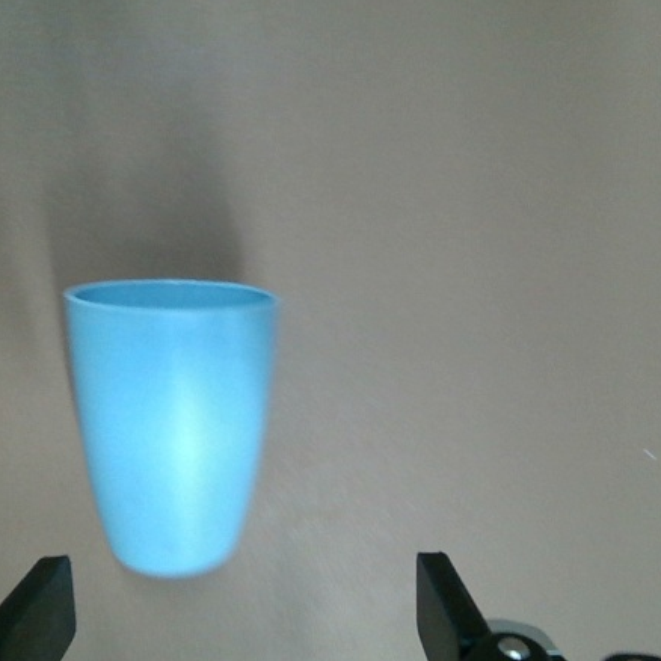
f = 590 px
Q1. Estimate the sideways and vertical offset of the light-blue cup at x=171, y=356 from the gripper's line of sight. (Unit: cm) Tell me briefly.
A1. Shift it 2.7 cm to the left and 5.3 cm up.

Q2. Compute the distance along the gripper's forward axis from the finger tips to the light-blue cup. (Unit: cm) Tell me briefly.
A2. 4.1 cm from the fingertips.

